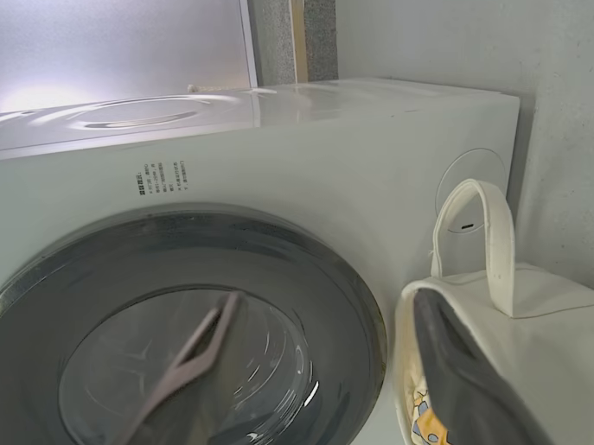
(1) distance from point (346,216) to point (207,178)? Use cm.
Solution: Best guess: 15.7 cm.
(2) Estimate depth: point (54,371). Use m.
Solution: I'd estimate 0.468 m.
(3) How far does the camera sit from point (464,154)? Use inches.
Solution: 19.3 in, roughly.
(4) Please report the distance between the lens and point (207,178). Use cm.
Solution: Roughly 43.5 cm from the viewpoint.
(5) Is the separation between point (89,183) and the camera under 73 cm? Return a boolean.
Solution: True
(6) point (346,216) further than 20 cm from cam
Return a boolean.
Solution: True
